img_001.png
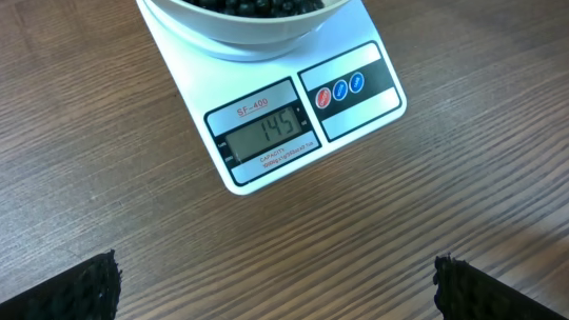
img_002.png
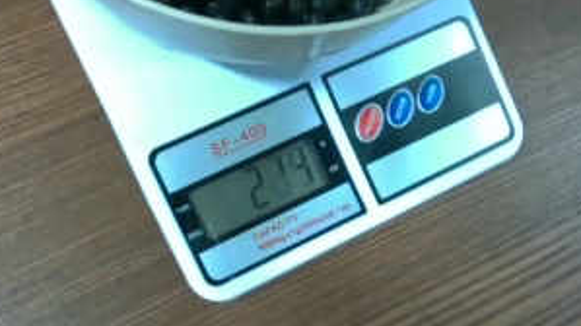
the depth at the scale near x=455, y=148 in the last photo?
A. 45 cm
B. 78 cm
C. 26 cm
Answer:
C
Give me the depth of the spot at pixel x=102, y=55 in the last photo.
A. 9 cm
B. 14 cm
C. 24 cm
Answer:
C
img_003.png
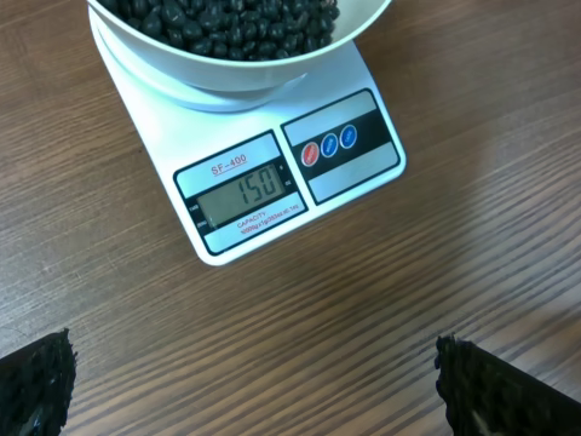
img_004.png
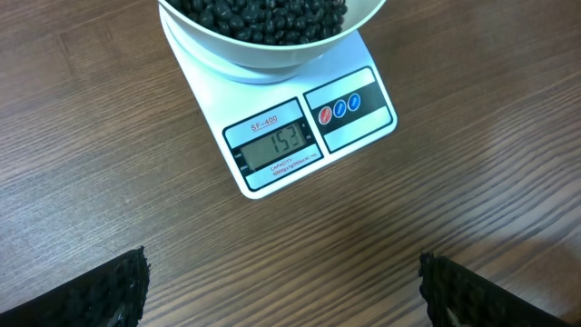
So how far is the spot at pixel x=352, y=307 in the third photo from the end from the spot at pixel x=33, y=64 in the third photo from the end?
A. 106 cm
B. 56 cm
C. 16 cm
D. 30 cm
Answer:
C
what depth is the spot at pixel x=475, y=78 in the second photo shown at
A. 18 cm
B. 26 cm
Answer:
B
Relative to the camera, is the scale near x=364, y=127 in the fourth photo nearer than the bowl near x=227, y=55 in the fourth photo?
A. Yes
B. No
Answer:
B
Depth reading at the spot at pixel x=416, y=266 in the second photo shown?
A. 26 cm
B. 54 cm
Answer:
A
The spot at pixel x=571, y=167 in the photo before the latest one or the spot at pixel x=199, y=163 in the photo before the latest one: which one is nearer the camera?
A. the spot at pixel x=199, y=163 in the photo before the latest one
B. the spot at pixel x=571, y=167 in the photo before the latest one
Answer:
A
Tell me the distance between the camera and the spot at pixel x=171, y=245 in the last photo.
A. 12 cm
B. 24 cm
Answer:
B
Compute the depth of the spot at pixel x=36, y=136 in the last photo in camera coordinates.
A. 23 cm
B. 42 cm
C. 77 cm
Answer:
A
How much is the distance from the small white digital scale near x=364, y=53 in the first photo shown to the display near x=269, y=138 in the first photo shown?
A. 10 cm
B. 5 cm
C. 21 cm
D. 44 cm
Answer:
A
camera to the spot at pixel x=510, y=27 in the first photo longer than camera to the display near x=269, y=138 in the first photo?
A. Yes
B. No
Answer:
A
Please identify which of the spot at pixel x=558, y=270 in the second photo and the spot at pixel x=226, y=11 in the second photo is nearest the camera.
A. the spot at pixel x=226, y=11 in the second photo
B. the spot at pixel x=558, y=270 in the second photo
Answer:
A
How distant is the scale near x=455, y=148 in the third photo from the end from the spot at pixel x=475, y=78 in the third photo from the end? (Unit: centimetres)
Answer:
3 cm
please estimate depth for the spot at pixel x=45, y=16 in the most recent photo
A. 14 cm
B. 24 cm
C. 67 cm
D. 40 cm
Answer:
B
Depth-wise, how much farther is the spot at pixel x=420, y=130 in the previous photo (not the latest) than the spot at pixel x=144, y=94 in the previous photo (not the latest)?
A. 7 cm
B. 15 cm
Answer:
A
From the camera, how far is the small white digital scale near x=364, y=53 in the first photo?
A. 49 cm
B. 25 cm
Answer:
B
